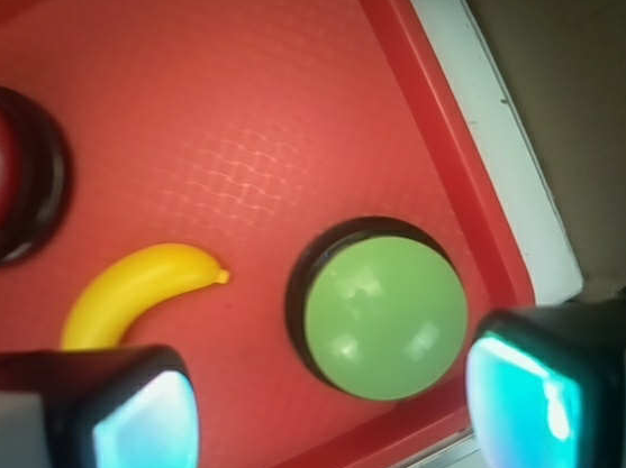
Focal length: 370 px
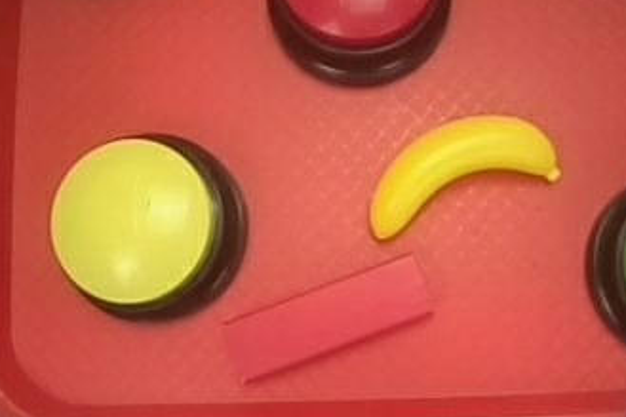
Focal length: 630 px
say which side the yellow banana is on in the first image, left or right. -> left
